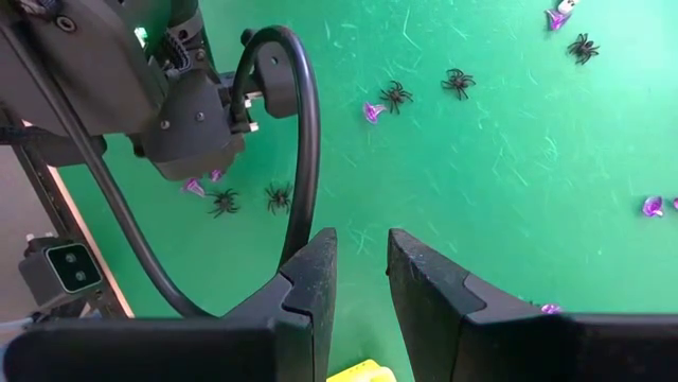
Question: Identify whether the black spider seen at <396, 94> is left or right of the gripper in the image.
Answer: Right

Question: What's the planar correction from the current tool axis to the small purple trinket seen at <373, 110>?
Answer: Right 2.6 centimetres, then up 0.6 centimetres

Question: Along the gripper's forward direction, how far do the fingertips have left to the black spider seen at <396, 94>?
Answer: ~26.9 centimetres

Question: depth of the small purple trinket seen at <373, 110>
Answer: ~35.2 centimetres

